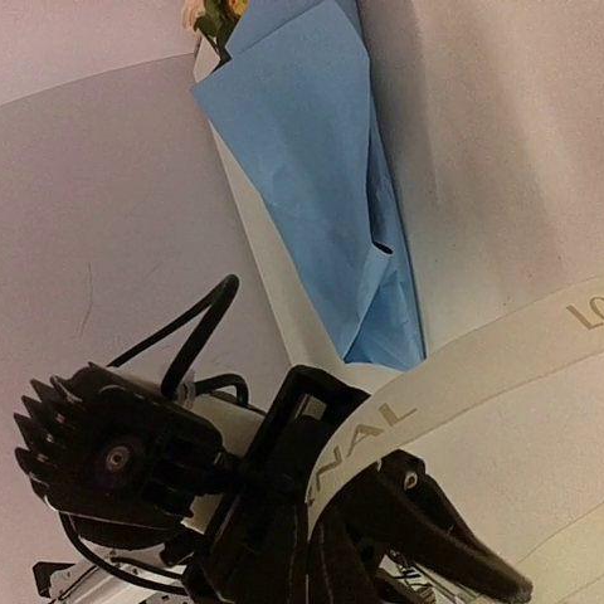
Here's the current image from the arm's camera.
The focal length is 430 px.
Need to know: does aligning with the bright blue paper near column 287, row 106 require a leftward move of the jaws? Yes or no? Yes
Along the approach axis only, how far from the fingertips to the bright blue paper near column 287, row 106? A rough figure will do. 0.26 meters
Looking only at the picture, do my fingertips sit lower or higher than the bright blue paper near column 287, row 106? Lower
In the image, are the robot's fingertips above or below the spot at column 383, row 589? Above
